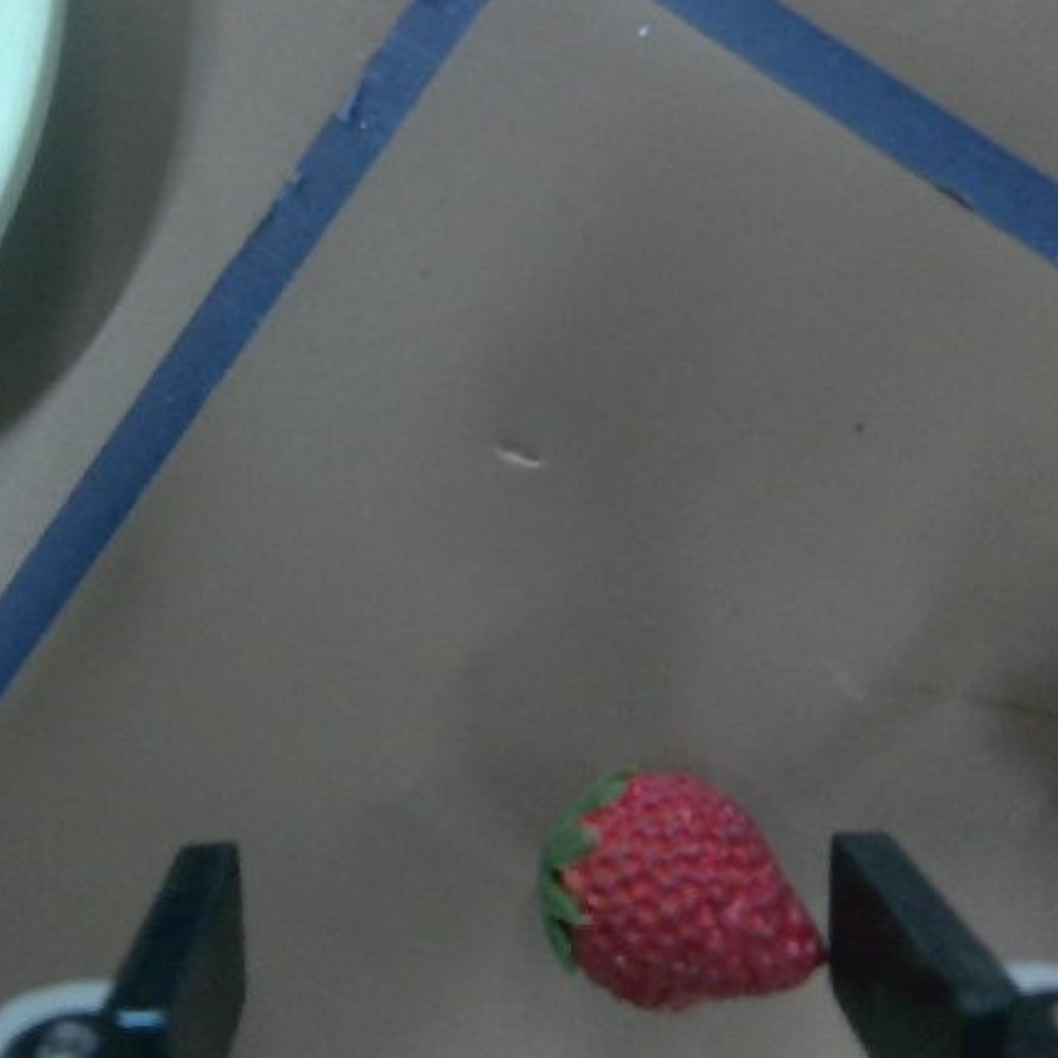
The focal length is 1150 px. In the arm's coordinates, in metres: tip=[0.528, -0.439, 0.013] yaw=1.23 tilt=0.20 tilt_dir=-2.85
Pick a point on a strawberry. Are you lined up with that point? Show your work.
Strawberry: pixel (673, 908)
Spot straight below the gripper: (531, 876)
Error right in the image: about 0.019 m
Error up in the image: about 0.000 m
Image right, in the arm's axes = (cos(yaw), sin(yaw)) = (cos(1.23), sin(1.23)) = (0.334, 0.942)
Image up, in the arm's axes = (-sin(yaw), cos(yaw)) = (-0.942, 0.334)
Move = error right * image right + error up * image up = 0.019 * (0.334, 0.942) + 0.000 * (-0.942, 0.334) = (0.006, 0.018) m
Goal = tip + move = (0.528, -0.439) + (0.006, 0.018) = (0.534, -0.421) m
Distance to move = sqrt(0.006^2 + 0.018^2) = 0.019 m
Lined up (within 0.02 m)? 0.019 < 0.02, so yes
